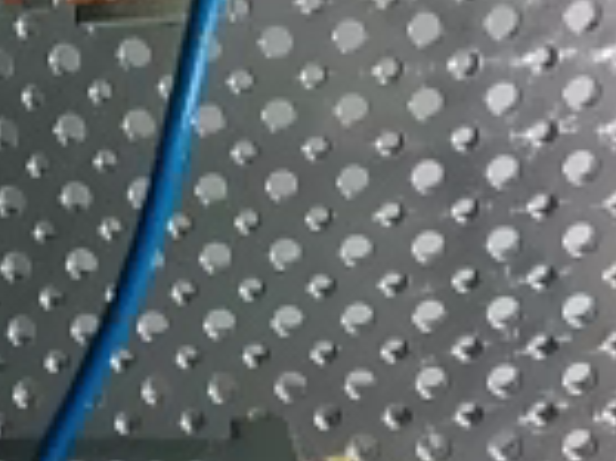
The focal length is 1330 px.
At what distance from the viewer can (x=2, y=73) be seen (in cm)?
38.1

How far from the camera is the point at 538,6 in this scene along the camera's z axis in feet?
1.246

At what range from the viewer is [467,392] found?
400mm

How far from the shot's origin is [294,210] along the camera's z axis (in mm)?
389

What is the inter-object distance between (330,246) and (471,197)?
0.134 ft

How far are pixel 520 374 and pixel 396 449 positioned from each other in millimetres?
41

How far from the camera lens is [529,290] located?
1.293ft

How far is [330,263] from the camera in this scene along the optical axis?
392 mm

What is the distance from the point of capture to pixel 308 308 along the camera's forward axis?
1.295ft

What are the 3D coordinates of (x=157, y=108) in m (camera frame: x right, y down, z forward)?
(-0.043, -0.035, 0.384)

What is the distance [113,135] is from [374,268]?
0.277 feet

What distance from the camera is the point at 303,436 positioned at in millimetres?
404

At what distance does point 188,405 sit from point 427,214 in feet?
0.294

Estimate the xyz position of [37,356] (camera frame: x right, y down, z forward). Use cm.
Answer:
(-8.1, 3.8, 39.7)

